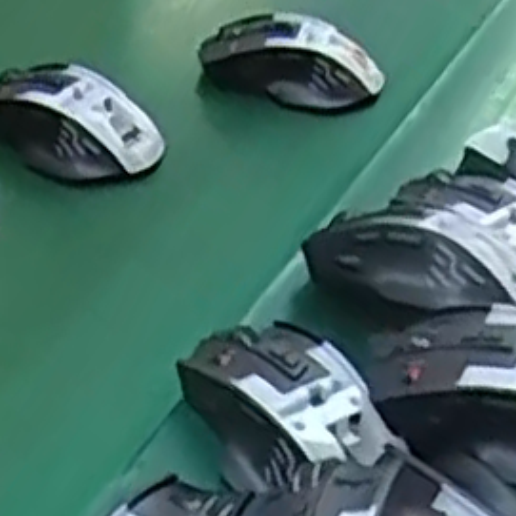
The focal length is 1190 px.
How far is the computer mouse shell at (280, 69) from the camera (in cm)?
76.3
